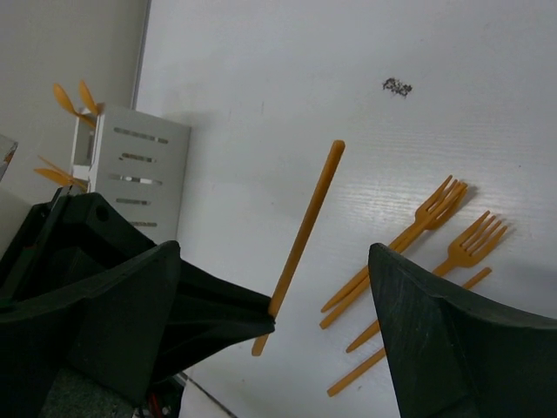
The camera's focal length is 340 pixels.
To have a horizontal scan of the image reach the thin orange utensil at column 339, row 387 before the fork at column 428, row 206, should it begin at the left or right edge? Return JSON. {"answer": "left"}
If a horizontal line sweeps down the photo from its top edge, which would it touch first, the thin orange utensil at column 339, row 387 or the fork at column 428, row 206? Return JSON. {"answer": "the fork"}
